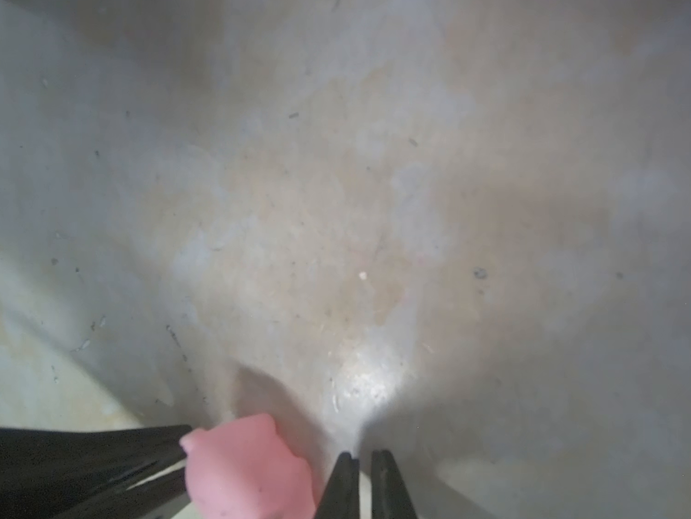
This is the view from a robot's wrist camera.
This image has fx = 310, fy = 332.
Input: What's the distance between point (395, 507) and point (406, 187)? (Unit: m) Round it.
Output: 0.07
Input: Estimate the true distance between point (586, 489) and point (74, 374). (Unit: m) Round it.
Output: 0.23
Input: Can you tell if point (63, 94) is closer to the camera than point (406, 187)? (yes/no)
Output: no
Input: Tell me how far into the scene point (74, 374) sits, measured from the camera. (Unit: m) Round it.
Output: 0.17
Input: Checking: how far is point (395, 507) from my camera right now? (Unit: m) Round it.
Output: 0.07
